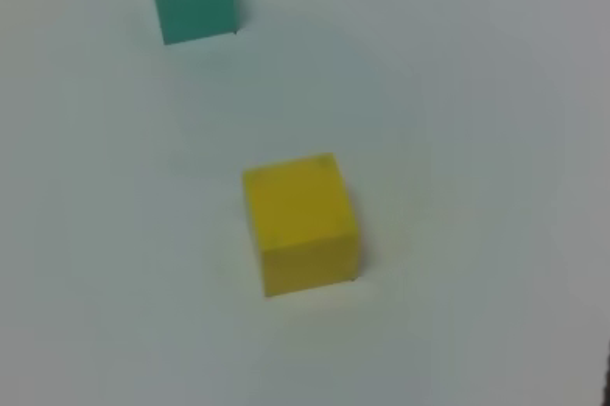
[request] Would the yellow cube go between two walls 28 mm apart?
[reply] No.
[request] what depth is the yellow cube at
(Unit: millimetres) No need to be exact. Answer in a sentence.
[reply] The distance between the lens and the yellow cube is 368 mm.
